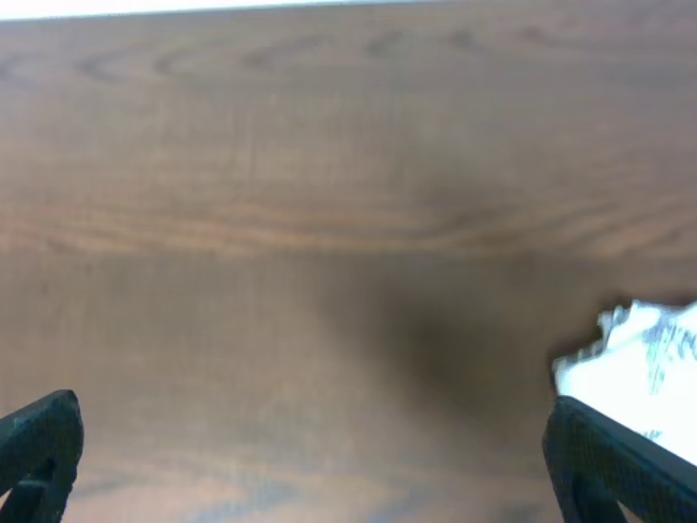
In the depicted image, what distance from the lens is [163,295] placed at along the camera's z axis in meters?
0.377

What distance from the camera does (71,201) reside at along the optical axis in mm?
426

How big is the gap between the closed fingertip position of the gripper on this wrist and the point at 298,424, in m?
0.248

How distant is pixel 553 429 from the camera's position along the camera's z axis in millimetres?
97

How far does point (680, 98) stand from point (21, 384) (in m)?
0.630

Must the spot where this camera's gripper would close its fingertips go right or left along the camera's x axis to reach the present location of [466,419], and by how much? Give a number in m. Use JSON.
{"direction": "right", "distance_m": 0.088}

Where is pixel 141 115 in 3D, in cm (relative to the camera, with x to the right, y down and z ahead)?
(-21.8, -15.3, 47.7)

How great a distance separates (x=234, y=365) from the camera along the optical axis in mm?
349

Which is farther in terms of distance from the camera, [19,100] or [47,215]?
[19,100]

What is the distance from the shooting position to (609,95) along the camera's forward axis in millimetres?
471

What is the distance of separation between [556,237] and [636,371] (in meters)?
0.133

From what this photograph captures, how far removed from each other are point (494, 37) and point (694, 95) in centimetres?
19.6

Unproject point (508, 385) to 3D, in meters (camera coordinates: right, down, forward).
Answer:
(0.111, 0.087, 0.339)

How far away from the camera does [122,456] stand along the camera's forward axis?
31.8 centimetres

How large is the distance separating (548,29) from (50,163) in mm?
540

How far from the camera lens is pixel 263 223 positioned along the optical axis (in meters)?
0.410

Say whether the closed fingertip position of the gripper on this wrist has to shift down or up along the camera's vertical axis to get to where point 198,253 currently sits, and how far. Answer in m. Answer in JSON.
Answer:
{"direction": "up", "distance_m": 0.041}

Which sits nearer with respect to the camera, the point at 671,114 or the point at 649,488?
the point at 649,488

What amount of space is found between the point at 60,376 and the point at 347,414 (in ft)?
0.729

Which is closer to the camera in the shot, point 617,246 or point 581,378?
point 581,378

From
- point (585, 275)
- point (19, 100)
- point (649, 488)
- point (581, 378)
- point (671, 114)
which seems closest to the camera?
point (649, 488)

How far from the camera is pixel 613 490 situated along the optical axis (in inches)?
3.13

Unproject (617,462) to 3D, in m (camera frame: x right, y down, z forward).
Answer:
(0.042, 0.032, 0.077)

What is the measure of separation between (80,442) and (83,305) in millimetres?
326

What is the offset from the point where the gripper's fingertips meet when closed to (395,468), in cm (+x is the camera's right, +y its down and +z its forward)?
(3.8, 10.2, 22.0)

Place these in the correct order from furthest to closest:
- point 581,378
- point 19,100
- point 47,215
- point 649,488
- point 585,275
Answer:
1. point 19,100
2. point 47,215
3. point 585,275
4. point 581,378
5. point 649,488

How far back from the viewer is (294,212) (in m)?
0.414
